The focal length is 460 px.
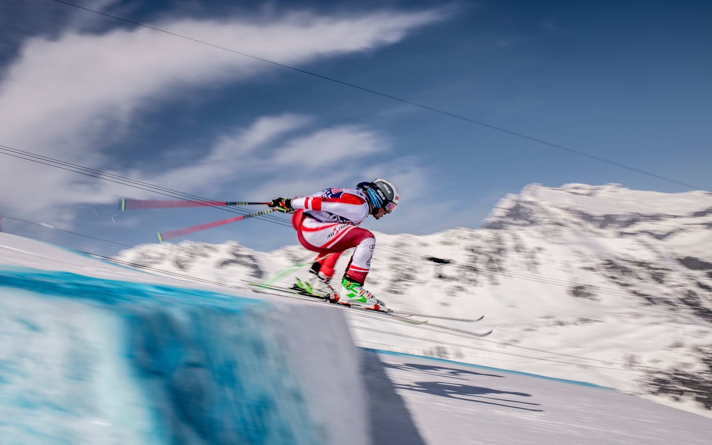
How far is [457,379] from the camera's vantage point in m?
5.21

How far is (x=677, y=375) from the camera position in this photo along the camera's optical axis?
87.6ft

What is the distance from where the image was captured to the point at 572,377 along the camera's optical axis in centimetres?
3052

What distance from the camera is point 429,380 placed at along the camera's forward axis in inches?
187

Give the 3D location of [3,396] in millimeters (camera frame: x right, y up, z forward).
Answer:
(-824, -407, 1084)

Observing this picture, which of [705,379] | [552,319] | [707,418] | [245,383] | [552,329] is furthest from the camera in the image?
[552,319]

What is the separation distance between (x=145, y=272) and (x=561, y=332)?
61148mm

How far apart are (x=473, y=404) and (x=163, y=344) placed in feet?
10.2

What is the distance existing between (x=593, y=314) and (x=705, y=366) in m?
51.4

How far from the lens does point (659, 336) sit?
37.6m

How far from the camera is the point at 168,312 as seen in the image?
1.37 m

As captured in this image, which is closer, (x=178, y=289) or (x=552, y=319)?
(x=178, y=289)

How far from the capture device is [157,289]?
1.73m

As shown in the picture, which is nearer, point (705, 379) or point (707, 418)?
point (707, 418)

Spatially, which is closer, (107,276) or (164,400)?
(164,400)

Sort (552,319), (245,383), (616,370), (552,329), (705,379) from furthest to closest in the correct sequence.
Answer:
(552,319) > (552,329) > (616,370) > (705,379) > (245,383)

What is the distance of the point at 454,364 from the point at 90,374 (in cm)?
650

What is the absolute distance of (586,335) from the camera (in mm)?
51906

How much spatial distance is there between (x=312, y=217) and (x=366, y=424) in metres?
4.10

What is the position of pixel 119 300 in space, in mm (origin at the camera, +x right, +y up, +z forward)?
(-681, -224, 1340)

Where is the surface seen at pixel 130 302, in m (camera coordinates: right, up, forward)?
(-0.65, -0.23, 1.35)

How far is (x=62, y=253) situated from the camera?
3033mm

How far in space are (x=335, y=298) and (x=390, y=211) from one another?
4.56ft
